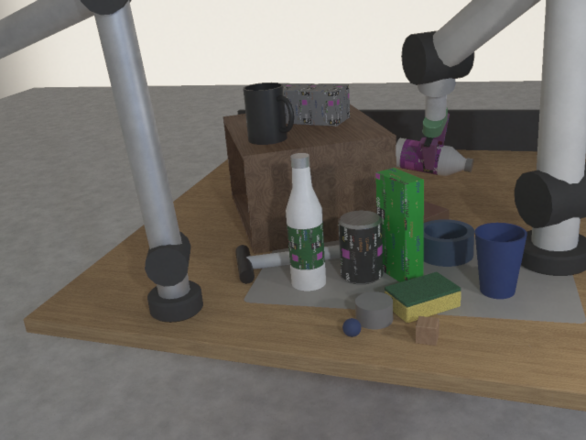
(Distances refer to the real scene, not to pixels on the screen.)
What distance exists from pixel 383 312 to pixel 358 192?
343 millimetres

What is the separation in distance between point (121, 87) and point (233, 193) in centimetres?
65.1

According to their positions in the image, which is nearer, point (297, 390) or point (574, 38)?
point (574, 38)

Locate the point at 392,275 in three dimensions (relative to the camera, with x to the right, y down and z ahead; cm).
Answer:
(17.1, 9.6, 114.5)

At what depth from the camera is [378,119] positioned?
182.1 centimetres

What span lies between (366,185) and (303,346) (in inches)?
16.30

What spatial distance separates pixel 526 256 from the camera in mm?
1131

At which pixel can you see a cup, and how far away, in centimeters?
(499, 258), 102.1 centimeters

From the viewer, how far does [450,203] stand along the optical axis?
1.44 meters

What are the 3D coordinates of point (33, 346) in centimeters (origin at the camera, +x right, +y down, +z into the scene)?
(-85.3, 41.4, 214.6)

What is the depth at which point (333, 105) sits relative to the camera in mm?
1330

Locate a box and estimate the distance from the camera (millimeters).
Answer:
[401,223], 1081 millimeters

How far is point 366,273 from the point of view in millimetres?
1120

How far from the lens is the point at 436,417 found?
1.70m

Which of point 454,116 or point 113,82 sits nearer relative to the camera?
point 113,82

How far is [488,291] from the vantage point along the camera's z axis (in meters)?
1.06

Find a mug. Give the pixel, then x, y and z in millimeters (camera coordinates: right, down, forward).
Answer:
(266, 113), at (-49, -200, 1236)

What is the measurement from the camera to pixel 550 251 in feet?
3.68

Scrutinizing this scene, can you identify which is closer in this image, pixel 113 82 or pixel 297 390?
pixel 113 82

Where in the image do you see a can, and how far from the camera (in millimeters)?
(361, 247), 1101 millimeters

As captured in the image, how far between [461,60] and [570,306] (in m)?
0.49
